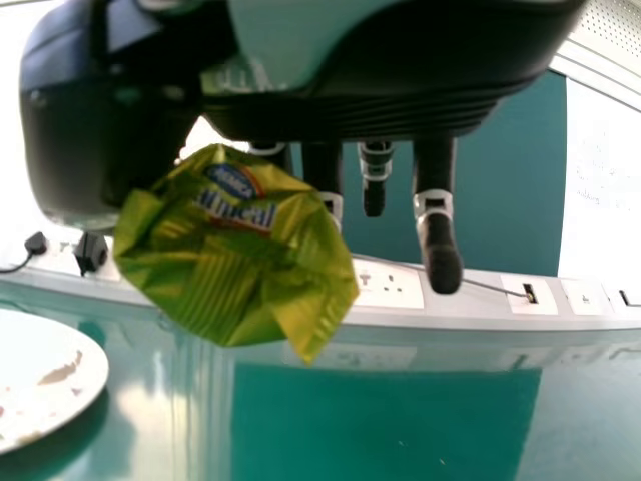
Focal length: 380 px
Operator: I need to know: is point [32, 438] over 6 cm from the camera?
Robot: yes
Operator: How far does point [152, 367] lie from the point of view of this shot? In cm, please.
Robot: approximately 30.0 cm
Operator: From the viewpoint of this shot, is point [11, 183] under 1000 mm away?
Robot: yes
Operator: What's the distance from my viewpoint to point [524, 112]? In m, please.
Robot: approximately 0.694 m
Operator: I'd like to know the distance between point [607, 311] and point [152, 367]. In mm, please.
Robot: approximately 804 mm
